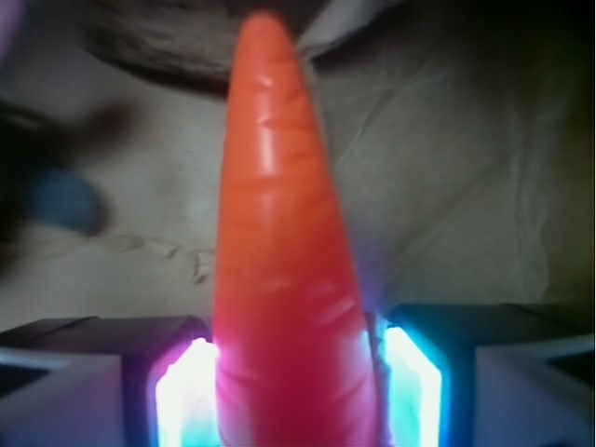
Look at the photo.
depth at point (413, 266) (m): 0.079
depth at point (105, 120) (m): 0.082
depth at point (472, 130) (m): 0.073
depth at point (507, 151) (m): 0.073
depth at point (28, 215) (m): 0.082
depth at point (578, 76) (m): 0.064
